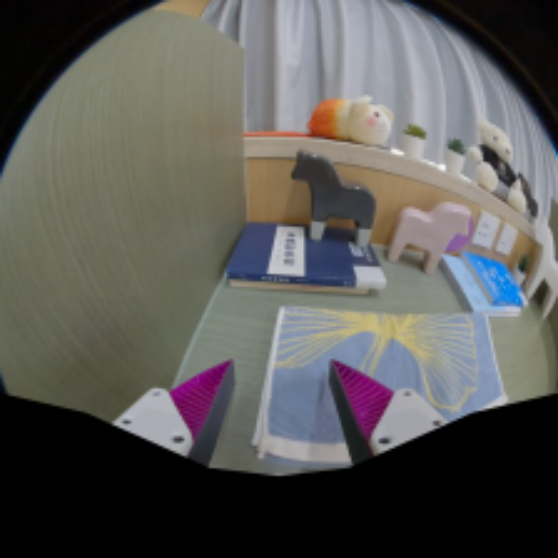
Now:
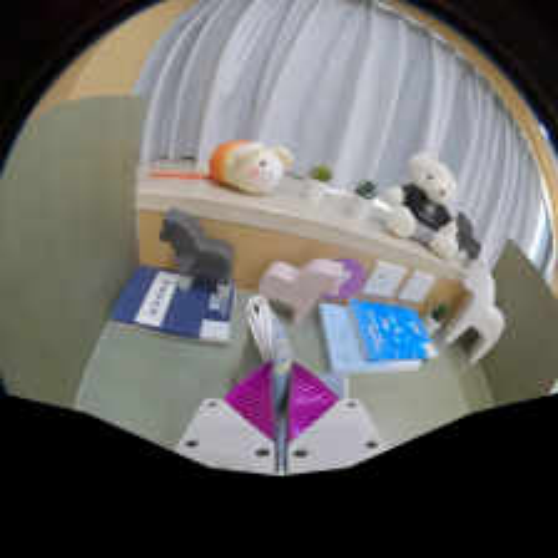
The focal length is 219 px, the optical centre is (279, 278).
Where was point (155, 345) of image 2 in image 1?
[295, 302]
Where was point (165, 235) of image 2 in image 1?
[298, 174]
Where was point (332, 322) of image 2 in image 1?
[457, 270]
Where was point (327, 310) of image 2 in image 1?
[448, 260]
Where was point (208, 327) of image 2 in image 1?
[362, 273]
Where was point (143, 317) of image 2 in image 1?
[277, 269]
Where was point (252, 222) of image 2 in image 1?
[382, 166]
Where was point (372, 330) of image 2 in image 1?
[487, 277]
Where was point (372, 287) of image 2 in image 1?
[478, 237]
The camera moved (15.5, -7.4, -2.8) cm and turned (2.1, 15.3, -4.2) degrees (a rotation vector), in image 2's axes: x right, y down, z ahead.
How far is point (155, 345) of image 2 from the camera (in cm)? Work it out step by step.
In image 1: (295, 302)
Lens distortion: too large to triangulate
Depth: about 32.4 cm
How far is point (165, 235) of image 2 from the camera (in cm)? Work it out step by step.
In image 1: (298, 174)
Lens distortion: too large to triangulate
Depth: about 32.9 cm
